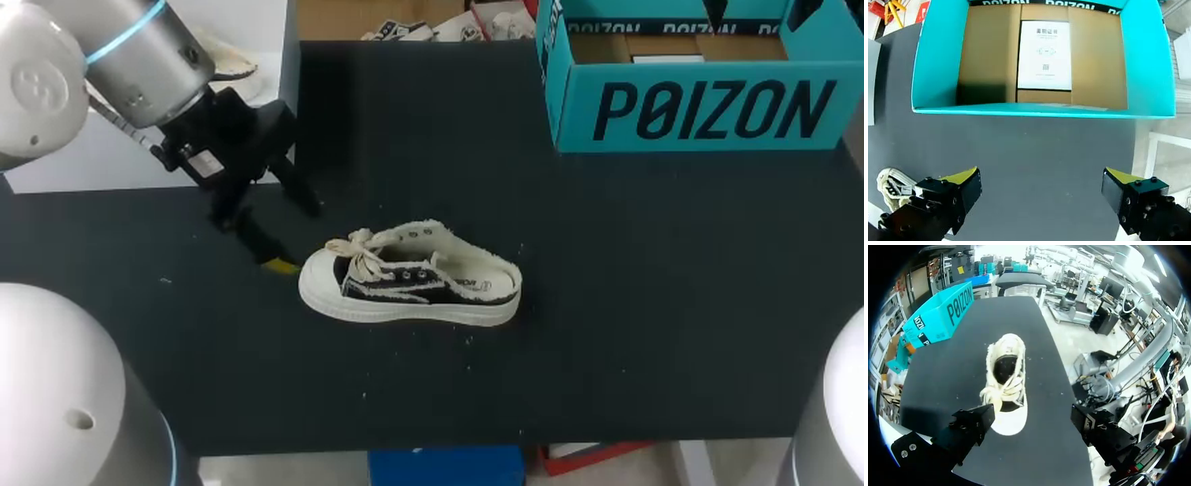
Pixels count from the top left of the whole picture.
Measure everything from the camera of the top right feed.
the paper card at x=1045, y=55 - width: 11.5 cm.
